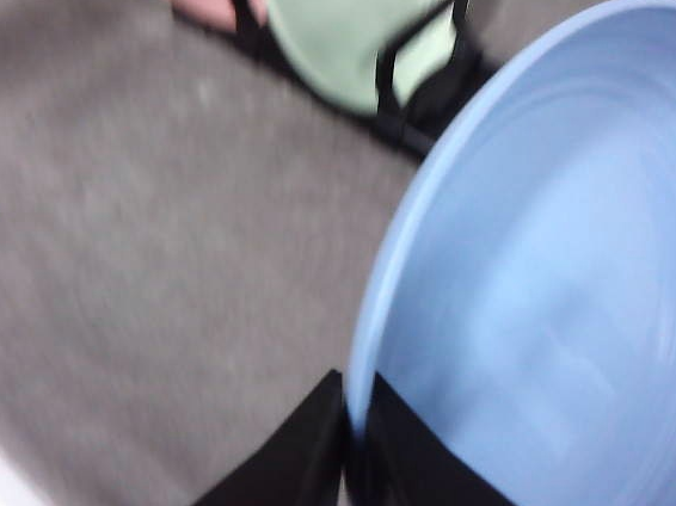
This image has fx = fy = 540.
viewer distance to the spot at 214,71:
43.1 cm
line length the spot at 75,477 to the spot at 431,180:
27.0 cm
the spot at 75,477 depth:
28.3 cm
the spot at 558,181 range from camera:
15.4 cm
range to the spot at 257,443:
29.4 cm
